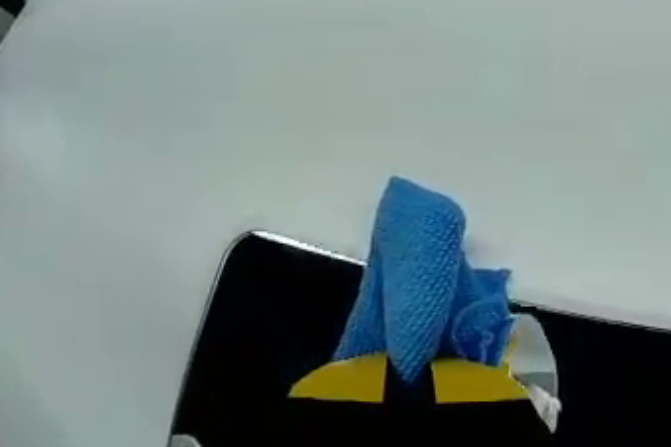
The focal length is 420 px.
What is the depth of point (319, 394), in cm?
8.1
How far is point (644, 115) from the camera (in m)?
0.14
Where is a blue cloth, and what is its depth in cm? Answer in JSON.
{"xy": [426, 307], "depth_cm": 9.9}
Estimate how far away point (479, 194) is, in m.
0.15
